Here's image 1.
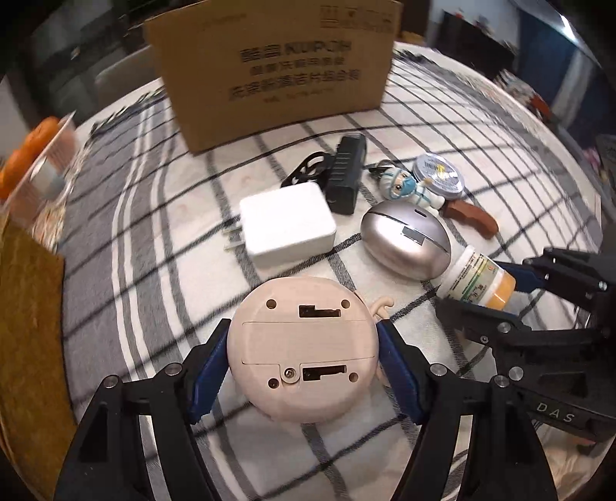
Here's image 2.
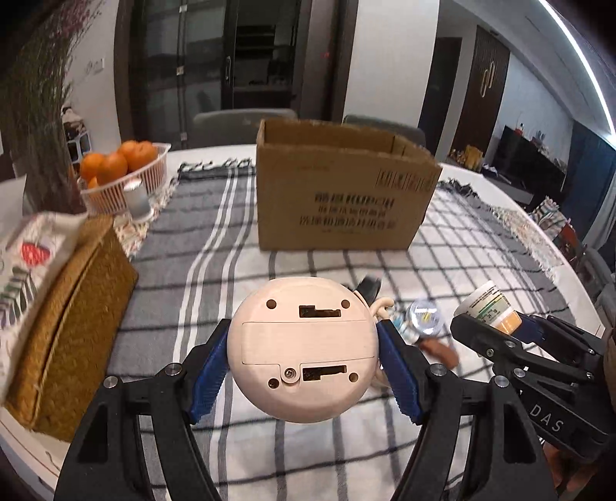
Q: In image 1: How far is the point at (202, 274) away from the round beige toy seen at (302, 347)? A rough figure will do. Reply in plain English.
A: Close to 9 centimetres.
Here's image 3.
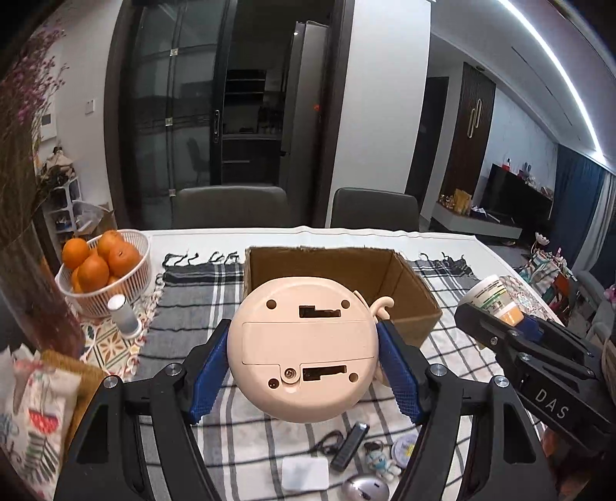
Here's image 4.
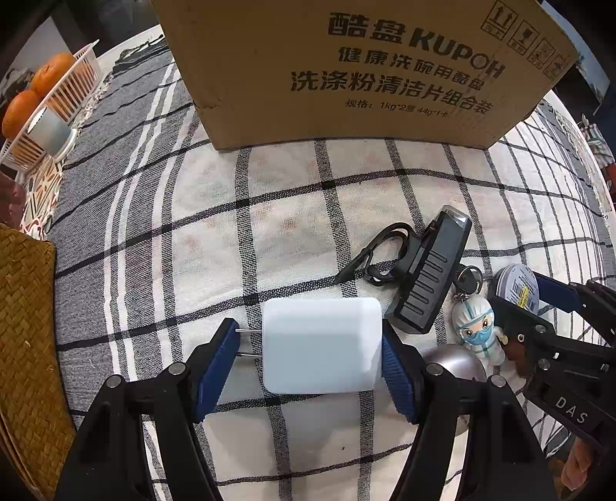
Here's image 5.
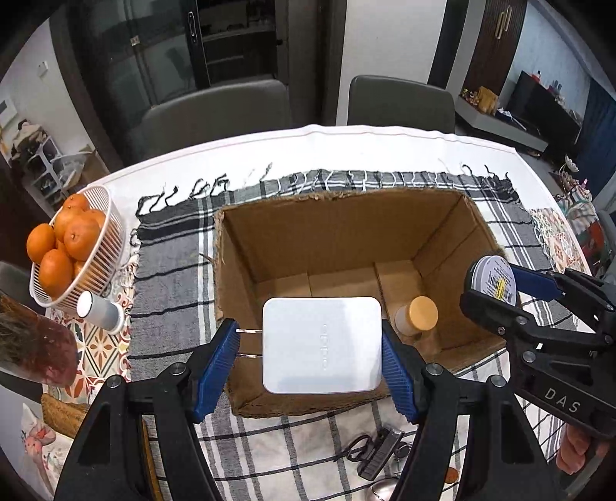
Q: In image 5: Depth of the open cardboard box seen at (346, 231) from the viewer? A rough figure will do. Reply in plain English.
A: 22 centimetres from the camera.
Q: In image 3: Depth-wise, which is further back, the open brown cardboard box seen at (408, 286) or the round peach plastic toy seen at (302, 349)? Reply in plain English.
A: That would be the open brown cardboard box.
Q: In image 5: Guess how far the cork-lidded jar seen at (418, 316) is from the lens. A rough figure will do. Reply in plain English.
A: Its depth is about 23 centimetres.
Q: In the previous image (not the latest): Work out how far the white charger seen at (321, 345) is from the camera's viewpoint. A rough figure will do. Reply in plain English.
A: Approximately 10 centimetres.
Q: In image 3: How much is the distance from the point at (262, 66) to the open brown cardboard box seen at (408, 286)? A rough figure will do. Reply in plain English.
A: Roughly 354 centimetres in a straight line.
